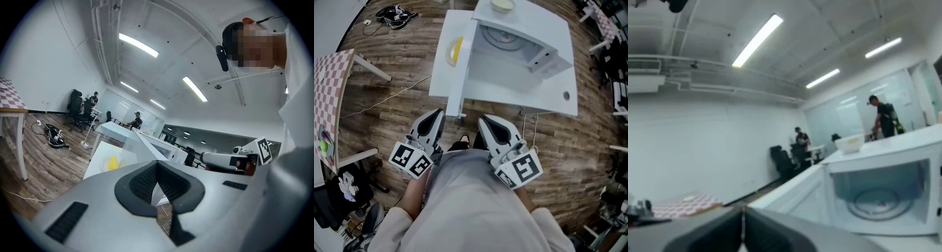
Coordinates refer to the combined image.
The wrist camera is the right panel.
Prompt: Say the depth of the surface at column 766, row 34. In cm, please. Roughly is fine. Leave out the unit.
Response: 198

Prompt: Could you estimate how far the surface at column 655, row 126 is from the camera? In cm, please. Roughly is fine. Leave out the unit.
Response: 185

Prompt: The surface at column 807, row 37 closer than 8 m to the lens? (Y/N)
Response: Y

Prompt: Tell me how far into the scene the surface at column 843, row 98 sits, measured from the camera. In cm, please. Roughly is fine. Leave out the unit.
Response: 532

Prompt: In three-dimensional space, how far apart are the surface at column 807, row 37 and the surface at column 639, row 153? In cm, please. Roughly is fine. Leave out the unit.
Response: 518

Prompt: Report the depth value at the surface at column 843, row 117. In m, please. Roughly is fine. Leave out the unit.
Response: 5.26

